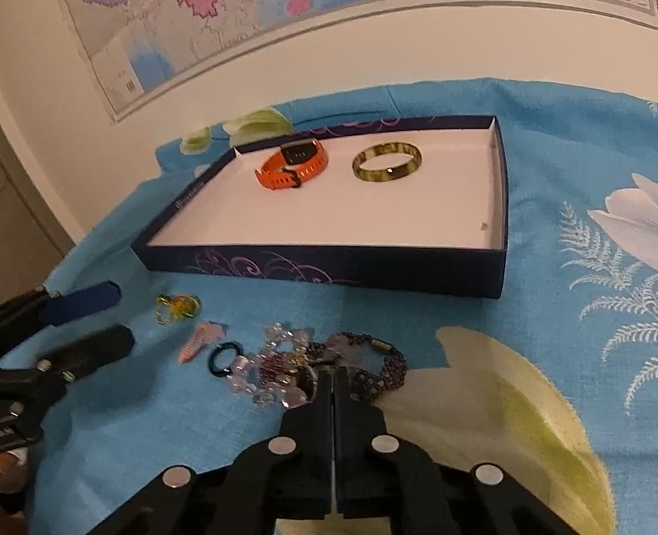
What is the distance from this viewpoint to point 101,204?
866 mm

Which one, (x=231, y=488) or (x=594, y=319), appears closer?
(x=231, y=488)

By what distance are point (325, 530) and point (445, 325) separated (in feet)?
0.349

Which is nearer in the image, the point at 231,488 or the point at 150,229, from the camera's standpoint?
the point at 231,488

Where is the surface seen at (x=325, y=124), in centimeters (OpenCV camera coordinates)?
(-0.4, -18.2, 39.8)

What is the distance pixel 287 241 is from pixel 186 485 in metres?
0.197

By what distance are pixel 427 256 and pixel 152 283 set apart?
23.4 centimetres

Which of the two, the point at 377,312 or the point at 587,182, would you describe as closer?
the point at 377,312

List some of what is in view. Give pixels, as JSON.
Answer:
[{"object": "dark purple beaded bracelet", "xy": [381, 362]}, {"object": "clear crystal bead bracelet", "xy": [267, 373]}]

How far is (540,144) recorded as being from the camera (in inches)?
9.72

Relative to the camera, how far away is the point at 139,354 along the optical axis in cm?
20.4

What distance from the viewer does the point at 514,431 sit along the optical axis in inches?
4.02

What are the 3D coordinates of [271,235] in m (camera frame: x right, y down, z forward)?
(-0.044, -0.025, 0.254)

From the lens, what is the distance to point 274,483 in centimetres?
6.4

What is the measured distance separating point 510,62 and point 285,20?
0.269 meters

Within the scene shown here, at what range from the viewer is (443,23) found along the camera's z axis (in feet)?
0.898

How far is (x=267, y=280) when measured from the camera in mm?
217

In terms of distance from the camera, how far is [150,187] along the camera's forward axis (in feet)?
1.621
